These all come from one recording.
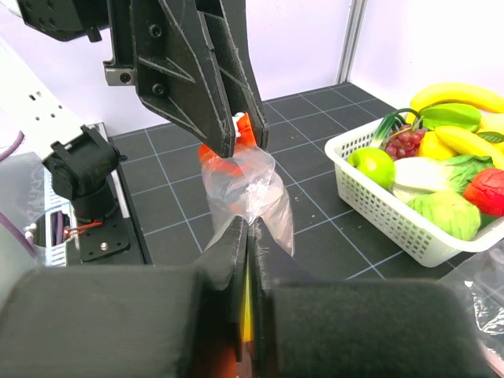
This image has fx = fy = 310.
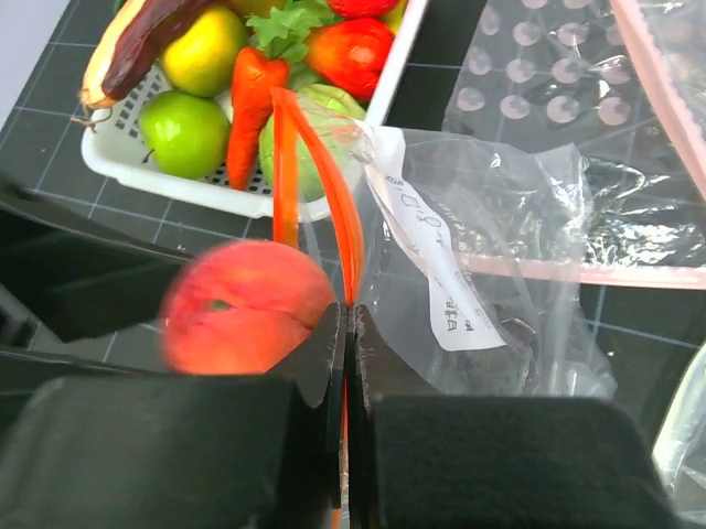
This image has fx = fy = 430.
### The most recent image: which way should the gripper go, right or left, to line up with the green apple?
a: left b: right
a: left

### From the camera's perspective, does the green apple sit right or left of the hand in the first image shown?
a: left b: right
b: right

